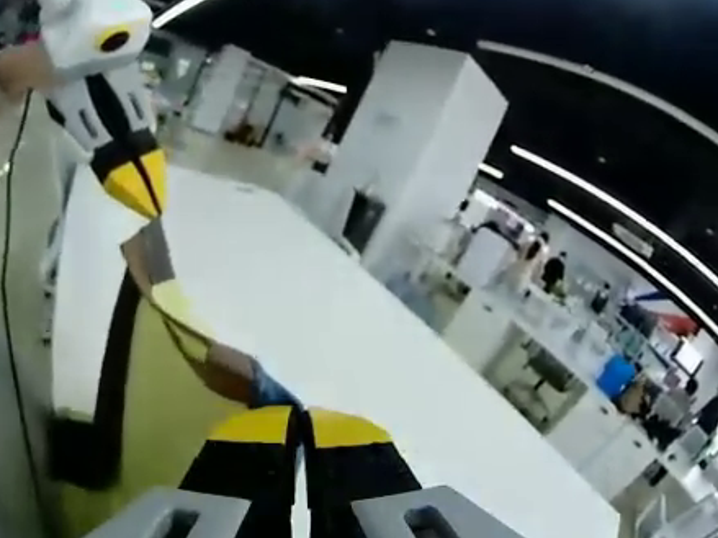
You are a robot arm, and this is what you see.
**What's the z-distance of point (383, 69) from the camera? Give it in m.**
~3.23 metres

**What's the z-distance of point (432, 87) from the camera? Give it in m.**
~2.85 metres

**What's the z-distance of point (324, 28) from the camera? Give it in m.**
~3.76 metres

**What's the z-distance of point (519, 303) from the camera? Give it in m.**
~2.75 metres

